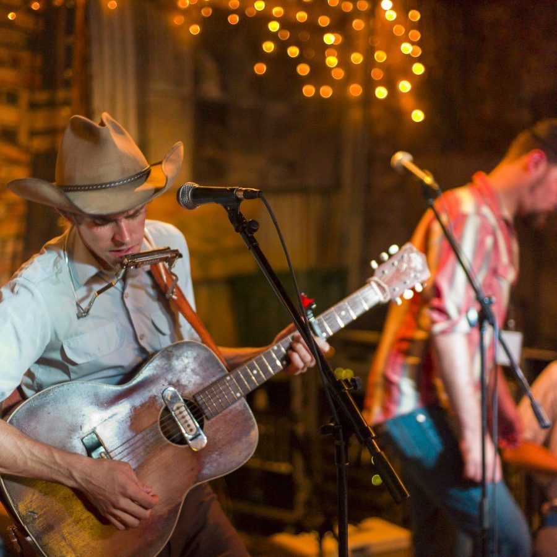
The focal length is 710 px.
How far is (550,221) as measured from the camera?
5.08 meters

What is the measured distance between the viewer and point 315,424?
547 centimetres

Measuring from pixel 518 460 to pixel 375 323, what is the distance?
104 inches

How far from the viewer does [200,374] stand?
2588 millimetres

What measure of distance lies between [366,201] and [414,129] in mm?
704

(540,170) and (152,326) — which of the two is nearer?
(152,326)

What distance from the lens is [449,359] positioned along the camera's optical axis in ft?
10.3

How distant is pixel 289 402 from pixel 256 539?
3.45 feet

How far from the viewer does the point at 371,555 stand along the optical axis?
4043mm

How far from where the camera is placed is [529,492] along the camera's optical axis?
4.04 metres

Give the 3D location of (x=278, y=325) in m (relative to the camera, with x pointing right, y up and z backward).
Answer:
(0.00, -0.36, -5.44)

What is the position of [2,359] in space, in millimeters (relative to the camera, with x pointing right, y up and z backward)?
(-869, -256, -2248)

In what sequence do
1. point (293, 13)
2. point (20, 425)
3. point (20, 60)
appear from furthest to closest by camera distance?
1. point (293, 13)
2. point (20, 60)
3. point (20, 425)

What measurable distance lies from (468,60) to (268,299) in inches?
95.0

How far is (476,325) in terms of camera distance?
123 inches

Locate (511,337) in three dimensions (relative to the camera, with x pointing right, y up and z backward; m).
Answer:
(1.19, -0.30, -3.64)

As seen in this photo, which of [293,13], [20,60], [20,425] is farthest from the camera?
[293,13]

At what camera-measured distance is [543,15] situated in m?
5.14

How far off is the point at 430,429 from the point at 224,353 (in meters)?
1.05

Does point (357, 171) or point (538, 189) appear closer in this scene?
point (538, 189)

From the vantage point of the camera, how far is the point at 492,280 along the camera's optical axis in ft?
10.9

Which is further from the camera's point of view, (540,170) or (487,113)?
(487,113)

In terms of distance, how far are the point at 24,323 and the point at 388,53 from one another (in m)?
4.24
